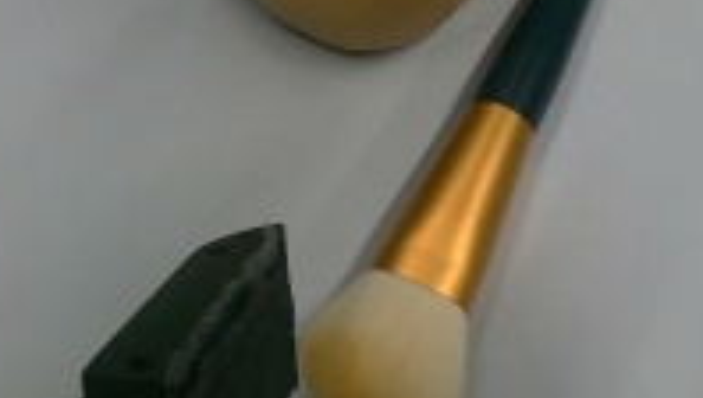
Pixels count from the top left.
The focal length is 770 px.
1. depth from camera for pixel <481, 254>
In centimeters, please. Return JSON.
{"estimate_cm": 16}
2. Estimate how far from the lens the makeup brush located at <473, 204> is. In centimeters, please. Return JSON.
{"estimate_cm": 16}
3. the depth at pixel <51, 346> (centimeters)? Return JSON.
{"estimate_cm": 17}
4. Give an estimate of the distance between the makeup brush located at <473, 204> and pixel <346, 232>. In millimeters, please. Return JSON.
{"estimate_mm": 31}
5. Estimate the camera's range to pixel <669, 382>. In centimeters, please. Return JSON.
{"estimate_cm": 16}
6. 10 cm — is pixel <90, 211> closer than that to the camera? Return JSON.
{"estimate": false}
